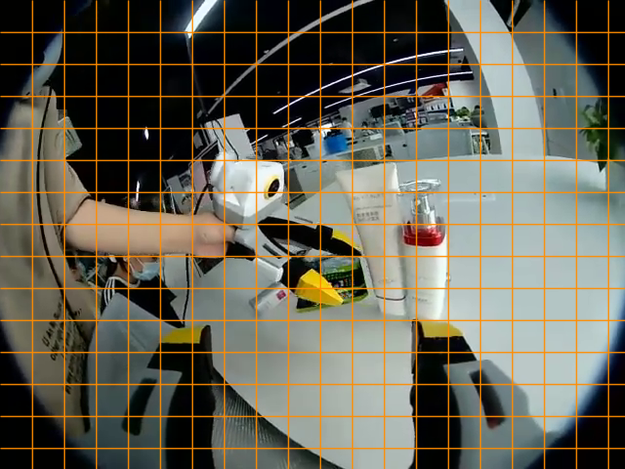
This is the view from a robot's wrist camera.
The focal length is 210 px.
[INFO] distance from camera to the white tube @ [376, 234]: 7.6 inches
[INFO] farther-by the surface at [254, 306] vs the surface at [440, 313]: 4.7 inches
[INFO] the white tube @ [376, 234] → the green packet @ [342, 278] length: 6.4 inches
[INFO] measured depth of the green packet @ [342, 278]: 13.3 inches
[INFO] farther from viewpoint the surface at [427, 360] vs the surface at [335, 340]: the surface at [335, 340]
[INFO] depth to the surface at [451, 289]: 8.8 inches
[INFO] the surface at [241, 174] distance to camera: 7.7 inches
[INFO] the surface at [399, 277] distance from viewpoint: 8.0 inches
